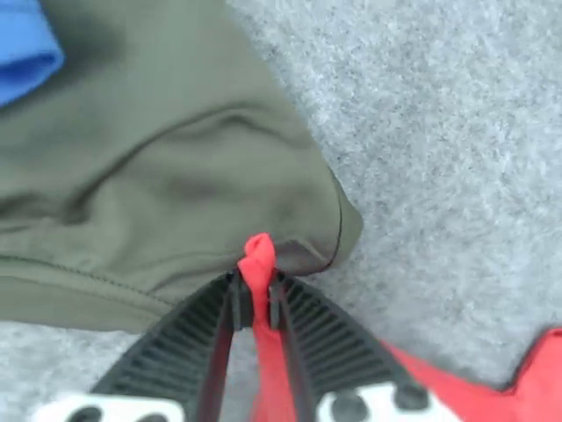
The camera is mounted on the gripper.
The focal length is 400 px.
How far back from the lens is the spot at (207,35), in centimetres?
15.2
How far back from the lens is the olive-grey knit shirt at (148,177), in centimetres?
15.9
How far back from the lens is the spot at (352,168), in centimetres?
18.8
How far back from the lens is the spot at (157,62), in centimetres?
15.0
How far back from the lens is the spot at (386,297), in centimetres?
20.4
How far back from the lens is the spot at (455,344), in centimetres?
21.4
